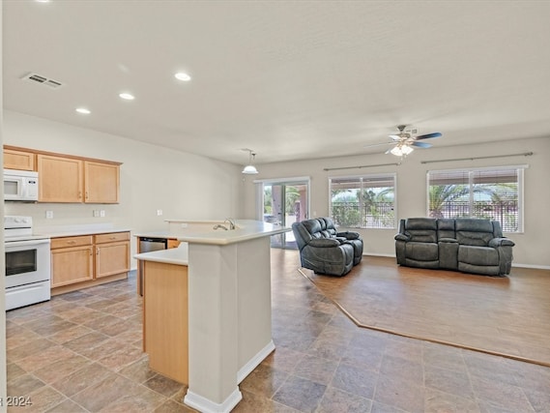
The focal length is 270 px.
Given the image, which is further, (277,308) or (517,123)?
(517,123)

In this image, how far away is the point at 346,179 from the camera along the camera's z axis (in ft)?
23.5

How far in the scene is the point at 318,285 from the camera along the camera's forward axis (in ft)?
14.0

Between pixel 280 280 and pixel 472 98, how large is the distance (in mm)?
3845

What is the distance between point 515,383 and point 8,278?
5.15m

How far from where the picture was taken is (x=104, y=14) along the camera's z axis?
77.4 inches

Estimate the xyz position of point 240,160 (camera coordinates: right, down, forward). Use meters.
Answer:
(-0.96, -1.31, 7.64)

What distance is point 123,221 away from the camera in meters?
5.24

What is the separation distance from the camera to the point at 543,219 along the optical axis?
514 centimetres

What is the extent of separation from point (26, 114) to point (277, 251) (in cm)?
578

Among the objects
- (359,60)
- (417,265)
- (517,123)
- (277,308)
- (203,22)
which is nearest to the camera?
(203,22)

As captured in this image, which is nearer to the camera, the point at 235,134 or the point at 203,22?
the point at 203,22

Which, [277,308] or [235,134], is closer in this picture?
[277,308]

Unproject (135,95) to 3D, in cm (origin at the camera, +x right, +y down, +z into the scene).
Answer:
(-168, -134, 333)

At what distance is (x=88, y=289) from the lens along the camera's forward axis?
13.9 ft

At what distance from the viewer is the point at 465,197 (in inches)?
228

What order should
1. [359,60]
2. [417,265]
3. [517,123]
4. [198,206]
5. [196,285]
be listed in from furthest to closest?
[198,206]
[417,265]
[517,123]
[359,60]
[196,285]

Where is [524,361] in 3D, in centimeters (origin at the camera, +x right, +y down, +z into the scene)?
(203, 126, 209)

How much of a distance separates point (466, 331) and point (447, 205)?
4.13 m

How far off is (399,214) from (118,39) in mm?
6263

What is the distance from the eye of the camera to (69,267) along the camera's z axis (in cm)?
401

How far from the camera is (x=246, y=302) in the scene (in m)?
2.02

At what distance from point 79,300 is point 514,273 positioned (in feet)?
23.5
